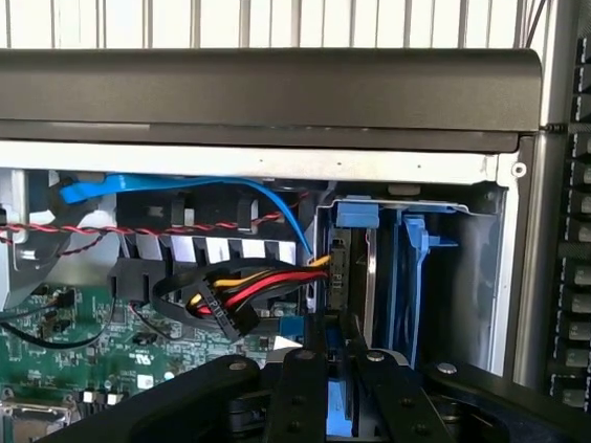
the spot at (96,134) depth	15.8 centimeters
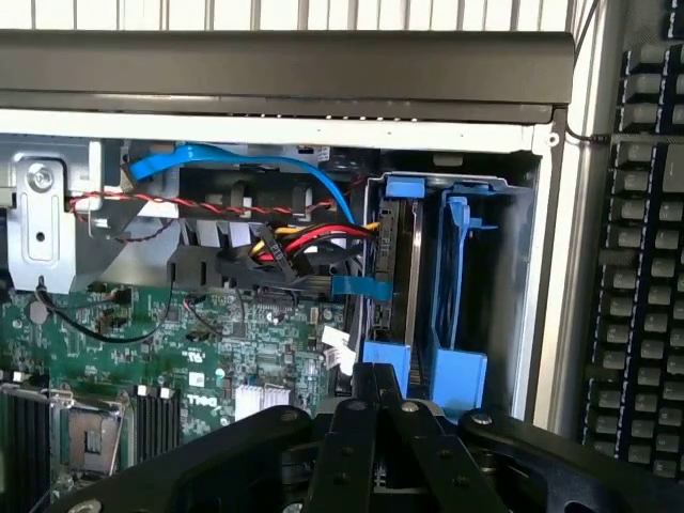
the spot at (522,445) depth	8.8 centimeters
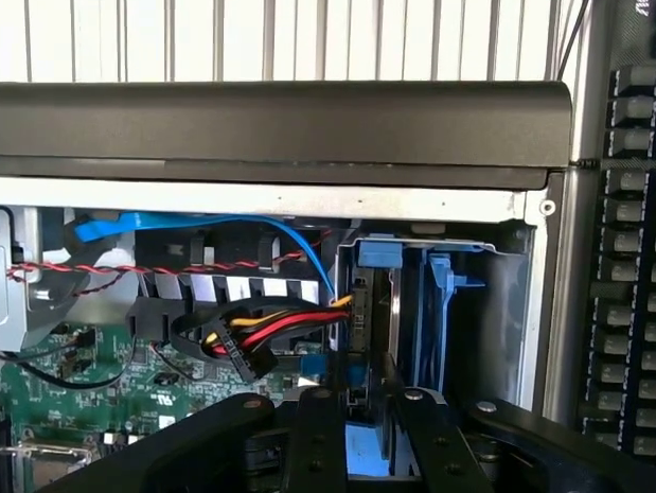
the spot at (109,243) depth	22.4 centimeters
